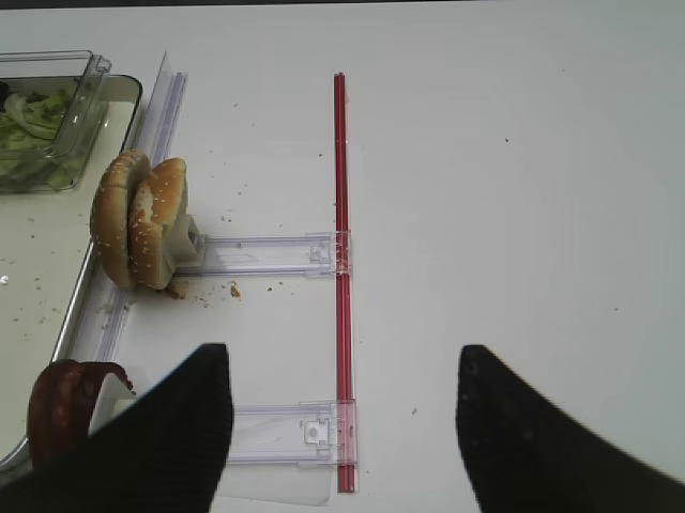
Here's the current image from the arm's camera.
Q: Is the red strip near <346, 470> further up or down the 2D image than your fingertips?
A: In the 2D image, the red strip near <346, 470> appears further down.
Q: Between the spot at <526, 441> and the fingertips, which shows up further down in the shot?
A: The spot at <526, 441> is further down in the shot.
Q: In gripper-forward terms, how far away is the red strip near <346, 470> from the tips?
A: 14.2 cm along the approach axis.
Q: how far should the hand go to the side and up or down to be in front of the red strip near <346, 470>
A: 0.2 cm right and 17.0 cm down to line up with the red strip near <346, 470>.
